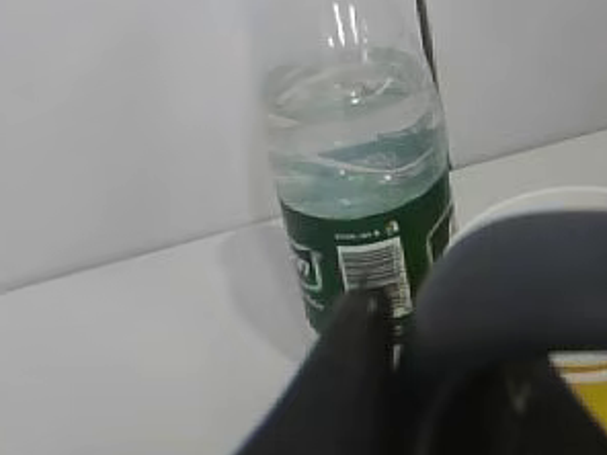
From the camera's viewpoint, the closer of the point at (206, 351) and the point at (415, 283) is the point at (415, 283).
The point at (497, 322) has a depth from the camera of 8.4 cm.
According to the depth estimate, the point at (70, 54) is 41.2 cm from the camera.
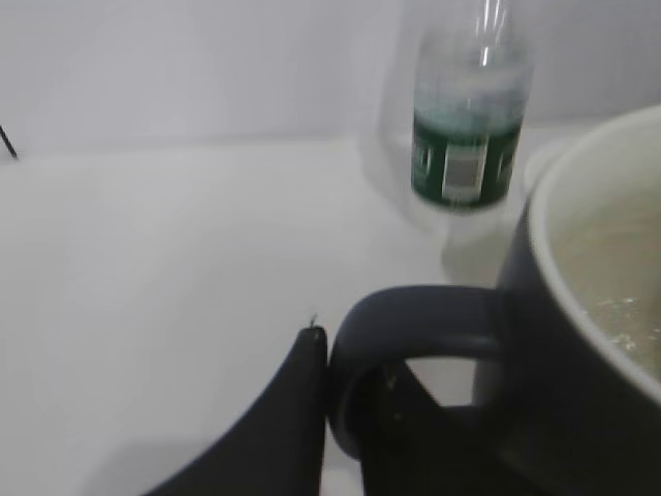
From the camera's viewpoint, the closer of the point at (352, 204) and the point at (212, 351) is the point at (212, 351).
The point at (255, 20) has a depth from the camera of 35.0 cm.
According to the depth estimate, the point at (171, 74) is 37.4 cm from the camera.
